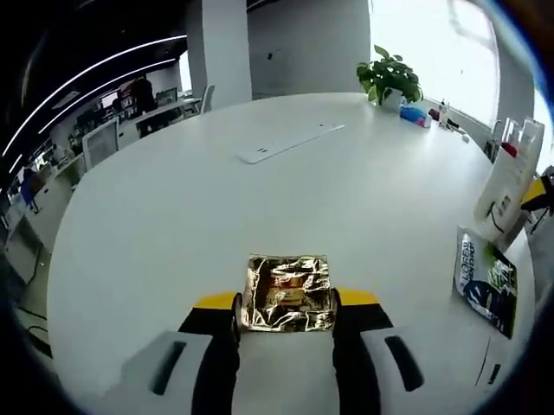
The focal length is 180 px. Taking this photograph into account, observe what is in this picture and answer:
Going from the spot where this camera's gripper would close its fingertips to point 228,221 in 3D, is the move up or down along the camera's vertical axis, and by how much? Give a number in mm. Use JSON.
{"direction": "up", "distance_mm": 36}

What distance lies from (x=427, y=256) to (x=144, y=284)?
0.874 feet

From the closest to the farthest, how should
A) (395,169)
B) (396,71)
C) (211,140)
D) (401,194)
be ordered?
(401,194) → (395,169) → (211,140) → (396,71)

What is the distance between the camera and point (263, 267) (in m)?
0.14

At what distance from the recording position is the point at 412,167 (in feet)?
0.86

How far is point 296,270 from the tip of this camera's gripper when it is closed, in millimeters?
19

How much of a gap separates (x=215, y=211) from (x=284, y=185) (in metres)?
0.09

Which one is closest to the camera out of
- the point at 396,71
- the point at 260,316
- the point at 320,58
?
the point at 260,316

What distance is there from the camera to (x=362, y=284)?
0.12 metres

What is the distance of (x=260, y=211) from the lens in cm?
19.0

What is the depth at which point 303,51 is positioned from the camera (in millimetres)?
2047

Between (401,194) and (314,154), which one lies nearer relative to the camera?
(401,194)

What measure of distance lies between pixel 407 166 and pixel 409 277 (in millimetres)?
227

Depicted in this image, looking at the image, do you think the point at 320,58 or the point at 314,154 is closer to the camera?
the point at 314,154

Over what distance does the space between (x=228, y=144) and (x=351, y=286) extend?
326 mm

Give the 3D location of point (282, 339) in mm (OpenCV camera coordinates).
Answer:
(1, 86, 96)

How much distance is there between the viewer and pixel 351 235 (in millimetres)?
160

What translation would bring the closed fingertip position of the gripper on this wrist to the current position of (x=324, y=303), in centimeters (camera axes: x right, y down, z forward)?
(3.3, 1.7, -1.0)

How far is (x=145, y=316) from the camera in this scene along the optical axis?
0.10 metres

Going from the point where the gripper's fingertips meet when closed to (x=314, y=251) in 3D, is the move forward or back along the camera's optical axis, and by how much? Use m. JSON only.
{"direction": "forward", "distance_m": 0.025}

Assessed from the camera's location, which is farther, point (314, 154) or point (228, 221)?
point (314, 154)

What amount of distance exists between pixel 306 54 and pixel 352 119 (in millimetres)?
2593

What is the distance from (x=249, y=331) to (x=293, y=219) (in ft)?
0.37

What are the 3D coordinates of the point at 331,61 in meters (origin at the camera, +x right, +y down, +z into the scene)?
(0.721, -2.069, 1.920)

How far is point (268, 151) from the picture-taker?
0.30 metres

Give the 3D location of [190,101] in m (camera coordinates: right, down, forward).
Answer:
(-1.124, -1.313, 1.797)

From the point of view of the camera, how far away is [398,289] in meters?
0.11
